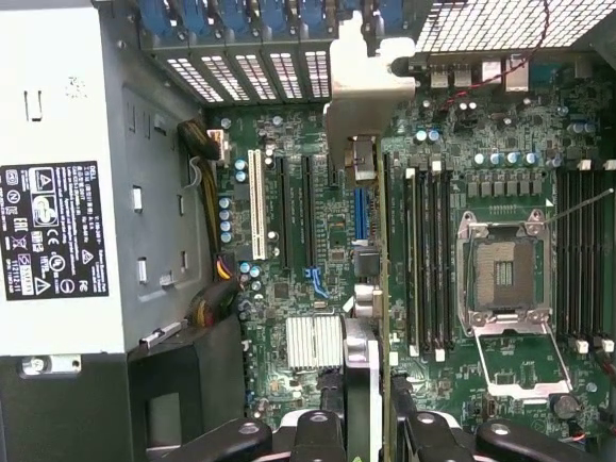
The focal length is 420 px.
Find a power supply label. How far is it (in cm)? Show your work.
Pixel: (50, 204)
Opposite edges: (48, 164), (56, 298)
Apparent span = √((56 − 48)² + (298 − 164)²) = 134 px
True span ≈ 6.4 cm
Depth = focal length × true span / apparent span = 420 × 6.4 / 134 = 20.1 cm
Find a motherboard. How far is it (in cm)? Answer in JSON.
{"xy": [485, 164], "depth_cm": 33.6}
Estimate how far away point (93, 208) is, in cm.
19.7
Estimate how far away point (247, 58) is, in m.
0.244
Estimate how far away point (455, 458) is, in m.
0.086
